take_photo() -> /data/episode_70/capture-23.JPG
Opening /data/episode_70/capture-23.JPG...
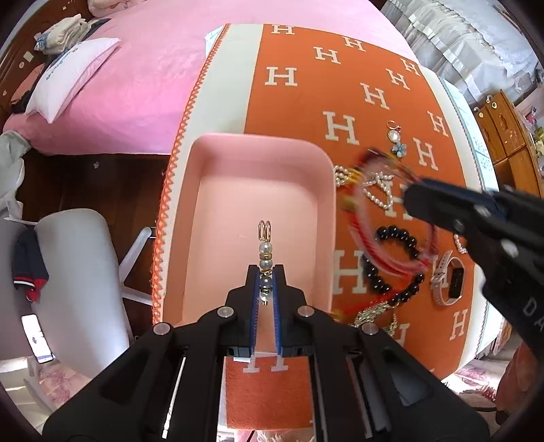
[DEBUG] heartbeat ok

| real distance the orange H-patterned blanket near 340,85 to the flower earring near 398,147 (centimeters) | 13.1 |
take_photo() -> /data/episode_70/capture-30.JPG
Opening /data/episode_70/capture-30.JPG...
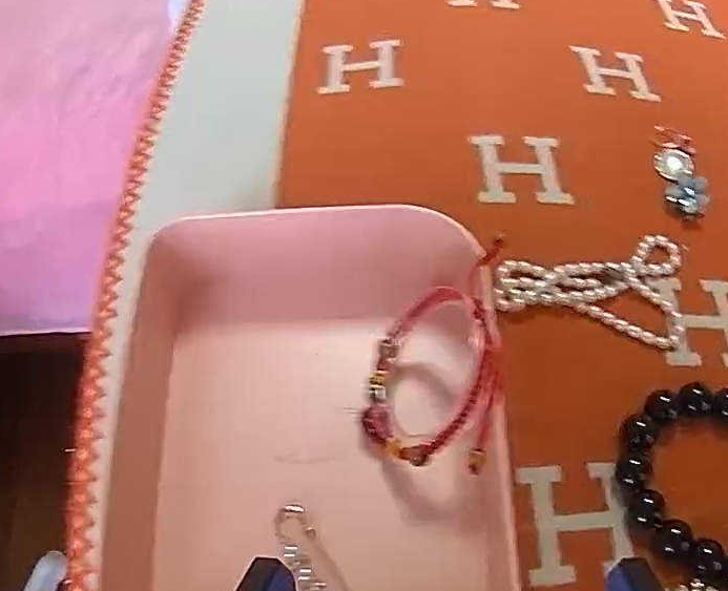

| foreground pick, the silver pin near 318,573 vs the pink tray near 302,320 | silver pin |
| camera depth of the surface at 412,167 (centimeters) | 32.0 |
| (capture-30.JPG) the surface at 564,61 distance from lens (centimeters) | 36.7 |
